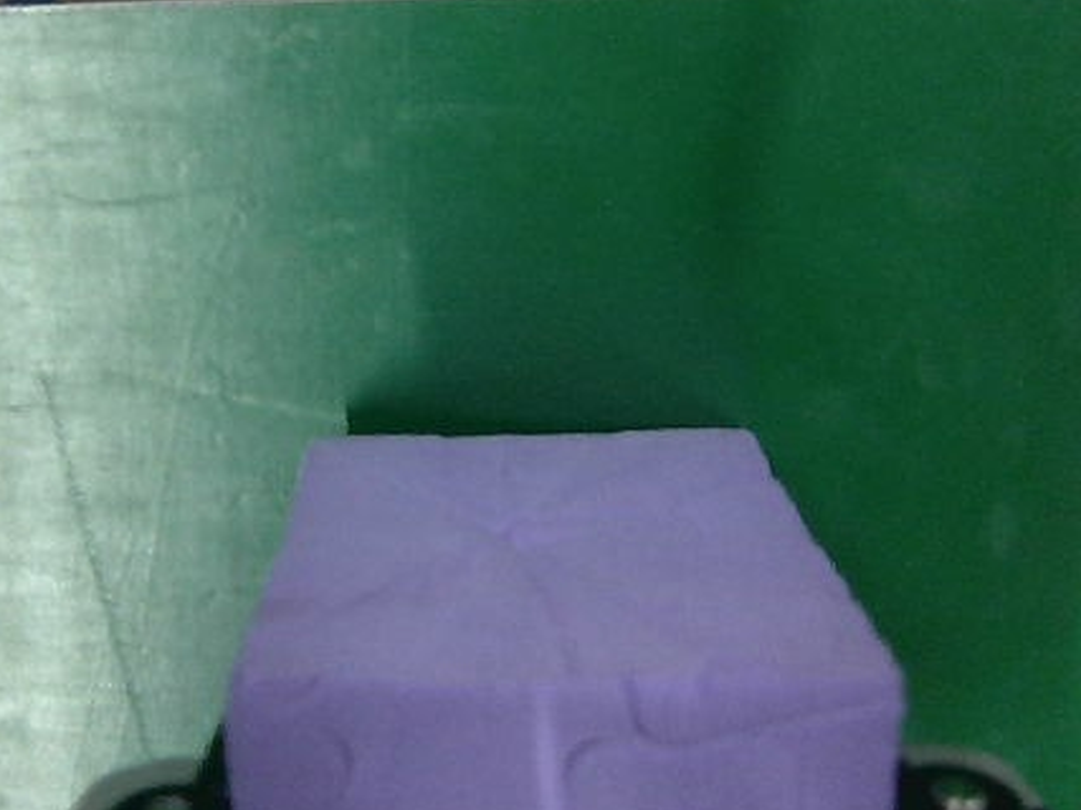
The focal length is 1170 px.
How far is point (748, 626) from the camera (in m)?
0.12
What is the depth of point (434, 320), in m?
0.16
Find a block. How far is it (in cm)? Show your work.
Pixel: (565, 664)
Opposite edges: (244, 648), (887, 648)
Apparent size = 887 − 244 = 643 px
True size ≈ 6.3 cm
Depth = focal length × true size / apparent size = 1170 × 6.3 / 643 = 11.5 cm
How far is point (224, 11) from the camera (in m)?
0.15
